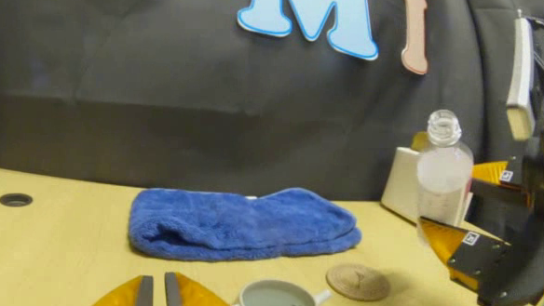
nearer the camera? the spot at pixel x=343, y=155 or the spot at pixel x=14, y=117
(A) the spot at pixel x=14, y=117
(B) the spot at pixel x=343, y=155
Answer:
(A)
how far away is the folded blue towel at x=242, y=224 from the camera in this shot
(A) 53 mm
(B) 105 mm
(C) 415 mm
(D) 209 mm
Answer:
(C)
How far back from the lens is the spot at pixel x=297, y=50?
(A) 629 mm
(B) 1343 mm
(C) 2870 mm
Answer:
(A)
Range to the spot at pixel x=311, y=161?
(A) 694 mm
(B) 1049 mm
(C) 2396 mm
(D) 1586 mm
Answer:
(A)
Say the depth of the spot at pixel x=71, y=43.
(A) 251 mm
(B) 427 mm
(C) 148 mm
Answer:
(B)
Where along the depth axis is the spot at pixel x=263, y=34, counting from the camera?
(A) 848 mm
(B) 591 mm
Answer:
(B)
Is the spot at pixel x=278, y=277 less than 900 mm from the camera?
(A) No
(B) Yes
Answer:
(B)
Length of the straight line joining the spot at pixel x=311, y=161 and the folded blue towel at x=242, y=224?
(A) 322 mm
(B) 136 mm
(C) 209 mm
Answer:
(A)
